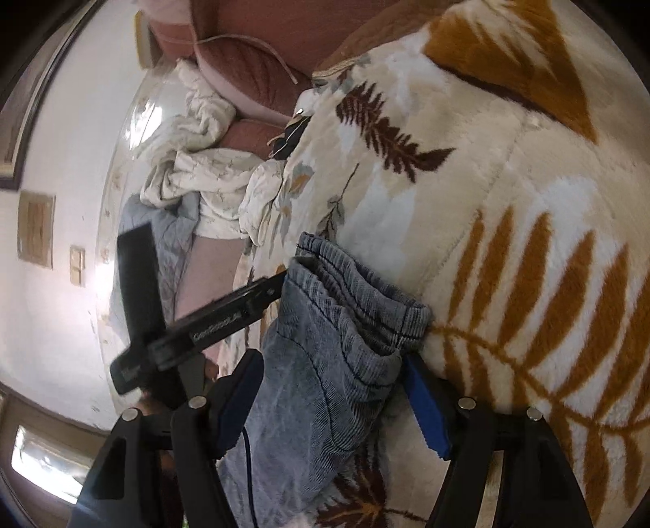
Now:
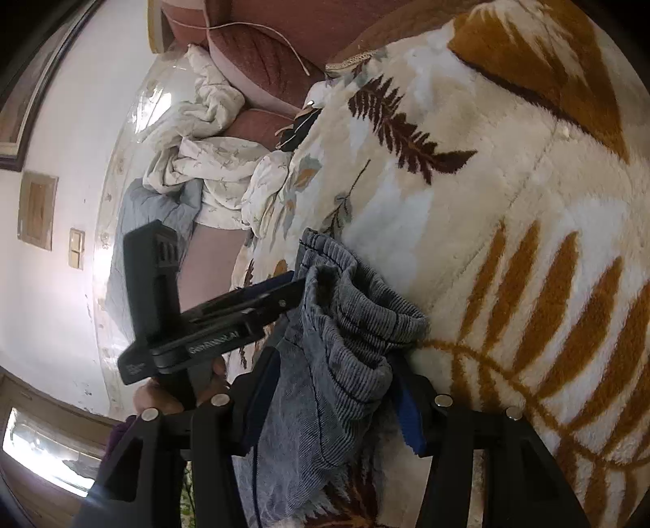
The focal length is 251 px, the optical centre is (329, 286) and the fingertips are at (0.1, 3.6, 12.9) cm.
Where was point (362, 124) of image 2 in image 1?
[349, 130]
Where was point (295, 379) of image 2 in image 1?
[299, 373]
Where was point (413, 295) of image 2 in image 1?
[403, 286]
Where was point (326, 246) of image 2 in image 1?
[322, 248]
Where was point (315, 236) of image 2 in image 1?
[312, 239]
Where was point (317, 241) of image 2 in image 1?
[313, 244]
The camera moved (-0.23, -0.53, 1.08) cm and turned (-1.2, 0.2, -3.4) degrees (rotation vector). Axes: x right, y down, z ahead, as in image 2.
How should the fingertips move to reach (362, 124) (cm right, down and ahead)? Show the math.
In image 1: (349, 130)
Lens distortion: too large to triangulate
Depth by eye ≈ 21.9 cm
Right of the camera ≈ 3.4 cm
Down from the camera ≈ -16.8 cm
From the fingertips = (right, down, depth) - fingertips = (3.4, -16.8, 21.9) - (0.1, 3.6, 12.9) = (3.3, -20.4, 9.0) cm
Is that point where the fingertips would close? no
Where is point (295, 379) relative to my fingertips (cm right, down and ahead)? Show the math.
In image 1: (299, 373)
Lens distortion: too large to triangulate
Depth by eye ≈ 16.8 cm
Right of the camera ≈ -2.4 cm
Down from the camera ≈ 6.6 cm
From the fingertips = (right, down, depth) - fingertips = (-2.4, 6.6, 16.8) - (0.1, 3.6, 12.9) = (-2.5, 3.0, 3.9) cm
Is that point where the fingertips would close? no
